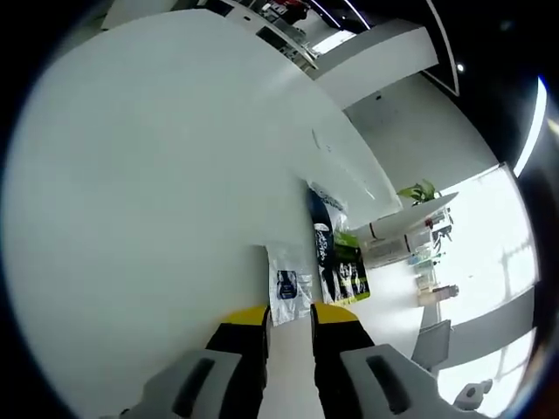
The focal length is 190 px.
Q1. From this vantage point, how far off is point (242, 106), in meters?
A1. 0.189 meters

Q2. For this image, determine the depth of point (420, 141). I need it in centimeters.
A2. 197.4 centimeters

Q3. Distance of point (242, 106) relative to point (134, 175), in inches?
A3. 6.3 inches

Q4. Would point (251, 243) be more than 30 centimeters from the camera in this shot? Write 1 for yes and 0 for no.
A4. 0

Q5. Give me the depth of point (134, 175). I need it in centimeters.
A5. 8.2 centimeters

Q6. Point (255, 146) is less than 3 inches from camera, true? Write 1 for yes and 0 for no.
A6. 0

